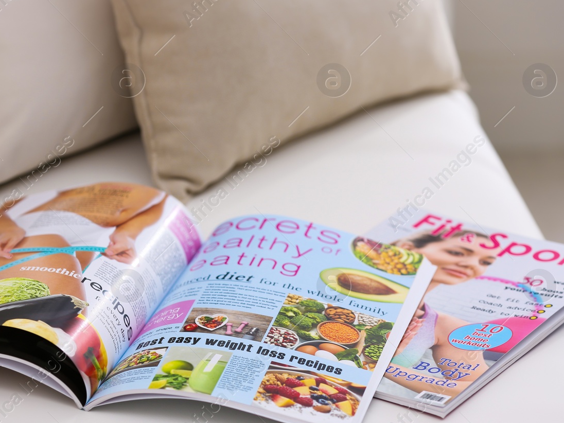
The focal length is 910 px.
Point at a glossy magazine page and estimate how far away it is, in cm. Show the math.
Pixel: (276, 326)
Edges: (91, 400), (427, 284)
Size in the image = √((427 − 91)² + (400 − 284)²) = 355 px
True size ≈ 28.0 cm
Depth = focal length × true size ÷ size in the image = 910 × 28.0 ÷ 355 = 71.8 cm
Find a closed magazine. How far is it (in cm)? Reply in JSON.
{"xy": [478, 303], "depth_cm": 74.8}
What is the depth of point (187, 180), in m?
0.95
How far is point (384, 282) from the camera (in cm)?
76.8
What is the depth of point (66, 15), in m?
0.95
